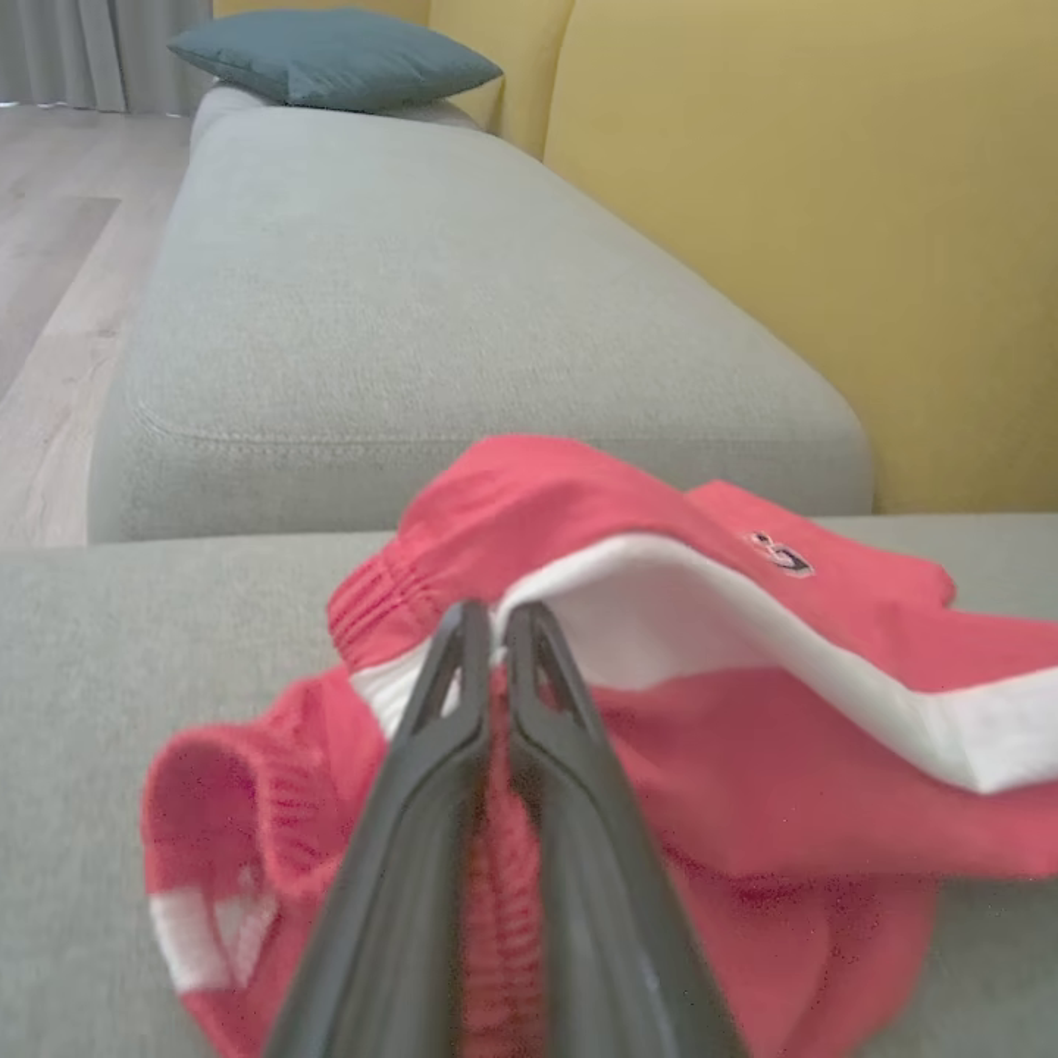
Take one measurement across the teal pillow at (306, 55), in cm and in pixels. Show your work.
True size ~ 65.5 cm
Endpoints: (171, 41), (503, 77)
Size in pixels = sqrt((503 - 171)**2 + (77 - 41)**2) = 334 px
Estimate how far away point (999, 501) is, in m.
0.53
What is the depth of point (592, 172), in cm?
110.7
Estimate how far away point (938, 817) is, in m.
0.15
